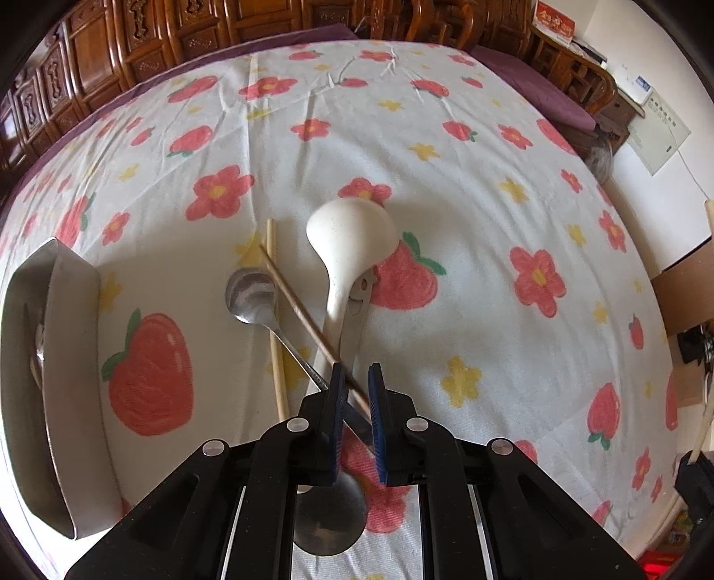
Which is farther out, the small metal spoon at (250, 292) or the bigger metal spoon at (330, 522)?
The small metal spoon is deeper.
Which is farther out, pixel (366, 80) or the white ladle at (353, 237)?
Pixel (366, 80) is deeper.
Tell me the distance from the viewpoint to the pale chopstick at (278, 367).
It's 13.4 centimeters away.
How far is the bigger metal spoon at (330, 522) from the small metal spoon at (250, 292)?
Roughly 12.8 centimeters.
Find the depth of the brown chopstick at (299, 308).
It's about 14.6 centimeters away.
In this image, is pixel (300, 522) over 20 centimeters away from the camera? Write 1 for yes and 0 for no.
0
